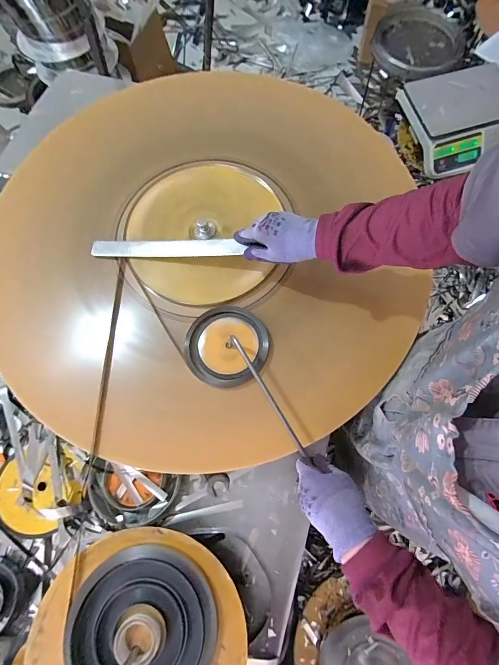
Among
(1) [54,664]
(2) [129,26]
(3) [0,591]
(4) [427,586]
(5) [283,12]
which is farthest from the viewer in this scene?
(5) [283,12]

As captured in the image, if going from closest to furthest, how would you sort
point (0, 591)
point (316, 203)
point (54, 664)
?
point (54, 664) → point (0, 591) → point (316, 203)

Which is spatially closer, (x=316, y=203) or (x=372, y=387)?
(x=372, y=387)

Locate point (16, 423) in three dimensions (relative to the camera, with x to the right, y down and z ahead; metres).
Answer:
(-0.391, 0.158, 0.590)

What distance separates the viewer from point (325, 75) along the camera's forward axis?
1.821 m

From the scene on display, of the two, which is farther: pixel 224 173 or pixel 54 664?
pixel 224 173

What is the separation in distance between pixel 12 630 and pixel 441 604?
24.39 inches

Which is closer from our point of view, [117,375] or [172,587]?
[172,587]

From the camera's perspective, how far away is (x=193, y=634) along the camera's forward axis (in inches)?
17.10

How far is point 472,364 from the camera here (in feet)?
0.766

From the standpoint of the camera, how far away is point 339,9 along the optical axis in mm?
2039

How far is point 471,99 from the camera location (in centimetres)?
94.9

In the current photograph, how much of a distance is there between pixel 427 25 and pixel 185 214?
141.4cm

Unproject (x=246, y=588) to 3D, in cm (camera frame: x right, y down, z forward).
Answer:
(-0.1, 39.6, 48.4)

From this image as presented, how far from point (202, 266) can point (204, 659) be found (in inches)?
22.93

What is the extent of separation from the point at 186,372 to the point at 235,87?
60.4 centimetres

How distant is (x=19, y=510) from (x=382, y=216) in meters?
0.698

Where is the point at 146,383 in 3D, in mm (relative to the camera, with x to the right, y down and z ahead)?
(-167, 87, 555)

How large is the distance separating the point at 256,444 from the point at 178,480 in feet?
0.511

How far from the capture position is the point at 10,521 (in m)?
0.533

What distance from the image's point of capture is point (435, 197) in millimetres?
358

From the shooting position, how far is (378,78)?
5.841 feet

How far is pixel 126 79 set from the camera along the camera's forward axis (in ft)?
4.557
